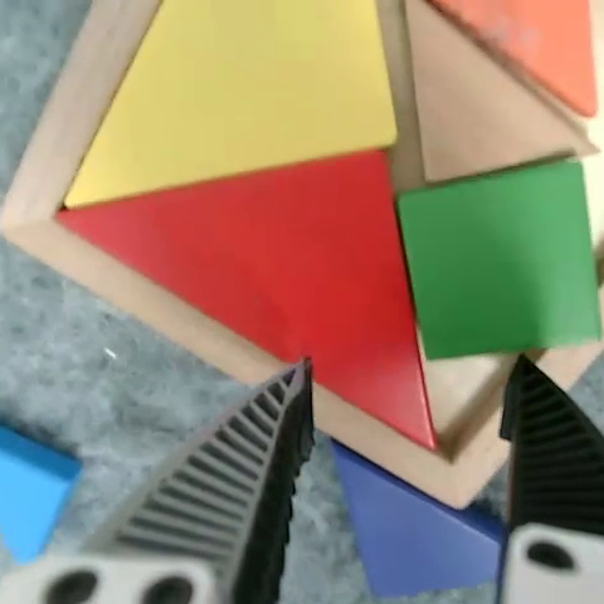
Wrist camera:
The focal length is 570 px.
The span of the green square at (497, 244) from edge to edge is 3cm.
